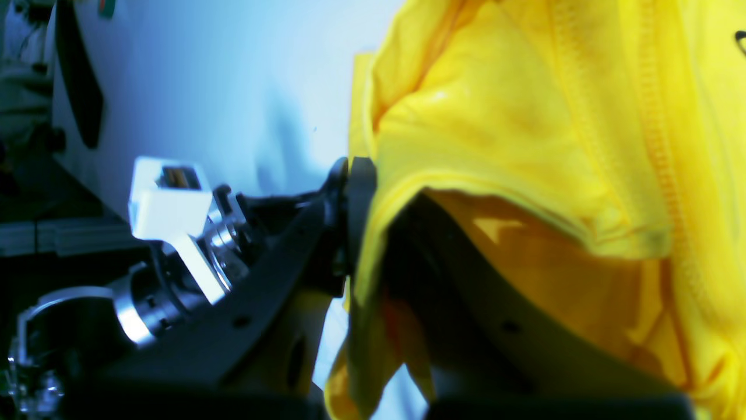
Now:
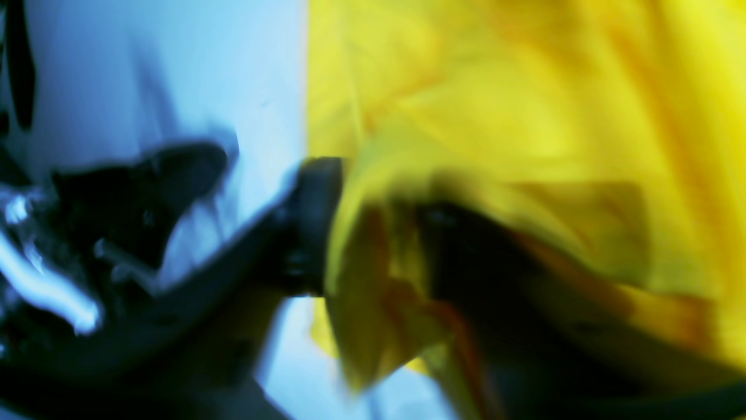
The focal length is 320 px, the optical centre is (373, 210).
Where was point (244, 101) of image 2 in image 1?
[295, 131]
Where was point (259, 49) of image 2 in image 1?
[308, 94]
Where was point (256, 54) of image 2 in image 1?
[306, 98]
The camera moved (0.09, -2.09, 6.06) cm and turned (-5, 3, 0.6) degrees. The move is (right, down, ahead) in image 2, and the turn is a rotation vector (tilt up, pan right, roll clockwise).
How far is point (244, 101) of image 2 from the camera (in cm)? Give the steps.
In image 1: (295, 131)
Lens distortion: small
With the camera's turn undone = (295, 131) rotated by (5, -3, -0.6) degrees = (274, 100)
Shift in x = 274 - 244 = 30 px
Pixels from centre = 274 - 373 = -99 px
Depth = (focal length * move right - pixels from centre * move ahead) / shift = (320 * 0.09 - (-99) * 6.06) / 30 = (28.8 - (-599.94)) / 30 = 628.74 / 30 = 21.0 cm
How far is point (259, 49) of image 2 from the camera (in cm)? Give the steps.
In image 1: (308, 94)
Lens distortion: small
With the camera's turn undone = (308, 94) rotated by (5, -3, -0.6) degrees = (286, 60)
Shift in x = 286 - 259 = 27 px
Pixels from centre = 286 - 373 = -87 px
Depth = (focal length * move right - pixels from centre * move ahead) / shift = (320 * 0.09 - (-87) * 6.06) / 27 = (28.8 - (-527.22)) / 27 = 556.02 / 27 = 20.6 cm
